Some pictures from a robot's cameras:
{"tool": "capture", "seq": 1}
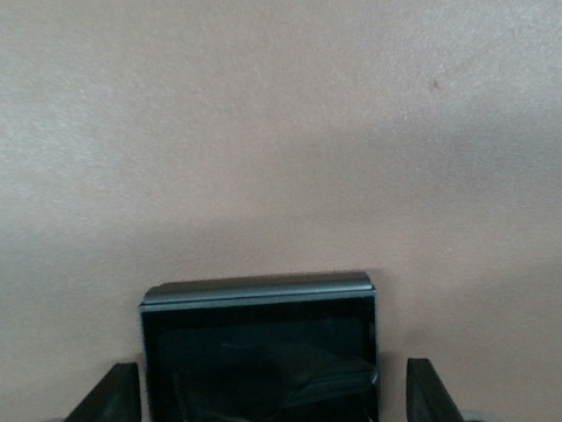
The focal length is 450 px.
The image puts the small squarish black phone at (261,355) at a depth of 13.9 cm.
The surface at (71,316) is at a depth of 15.2 cm.
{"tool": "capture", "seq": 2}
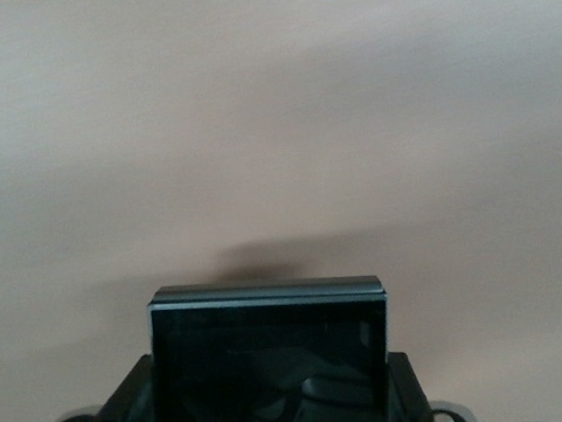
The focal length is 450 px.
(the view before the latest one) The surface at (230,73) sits 14.3 cm from the camera.
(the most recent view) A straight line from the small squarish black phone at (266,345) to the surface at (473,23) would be 14.6 cm long.
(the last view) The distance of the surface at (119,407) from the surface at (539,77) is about 19.6 cm.
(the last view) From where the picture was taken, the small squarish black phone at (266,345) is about 13.5 cm away.
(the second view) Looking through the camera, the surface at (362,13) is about 16.8 cm away.
